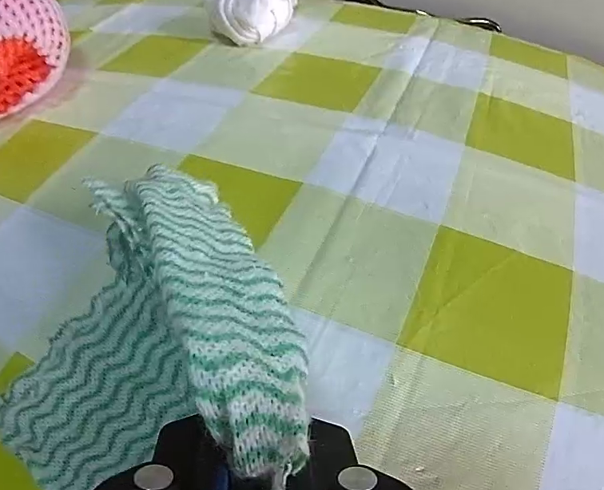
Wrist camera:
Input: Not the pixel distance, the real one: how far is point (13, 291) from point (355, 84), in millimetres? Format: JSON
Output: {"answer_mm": 196}
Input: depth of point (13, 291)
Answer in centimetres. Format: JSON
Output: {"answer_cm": 16.4}
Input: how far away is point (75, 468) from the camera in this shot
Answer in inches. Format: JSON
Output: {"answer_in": 4.7}
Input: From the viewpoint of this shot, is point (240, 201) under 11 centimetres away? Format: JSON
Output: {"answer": false}
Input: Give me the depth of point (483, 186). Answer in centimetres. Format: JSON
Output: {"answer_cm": 19.9}
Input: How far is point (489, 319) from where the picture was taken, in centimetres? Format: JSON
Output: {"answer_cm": 15.5}
